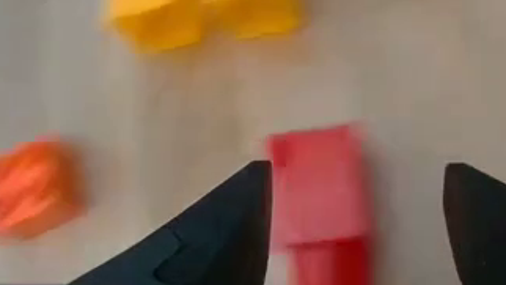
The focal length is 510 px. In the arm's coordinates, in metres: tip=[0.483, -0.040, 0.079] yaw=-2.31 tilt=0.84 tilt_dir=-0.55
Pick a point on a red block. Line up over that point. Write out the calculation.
Red block: at (322, 213)
Where the gripper would land: (392, 258)
Error right in the picture ~ -0.017 m
Error up in the picture ~ 0.009 m
Picture right, in the arm's axes = (cos(yaw), sin(yaw)) = (cos(-2.31), sin(-2.31)) = (-0.674, -0.739)
Picture up, in the arm's axes = (-sin(yaw), cos(yaw)) = (0.739, -0.674)
Move = error right * picture right + error up * picture up = -0.017 * (-0.674, -0.739) + 0.009 * (0.739, -0.674) = (0.018, 0.006) m
Target = tip + move = (0.483, -0.040) + (0.018, 0.006) = (0.501, -0.034) m
Length of the move = sqrt(0.018**2 + 0.006**2) = 0.019 m
Lined up to begin with (within 0.02 m)? 0.019 < 0.02, so yes
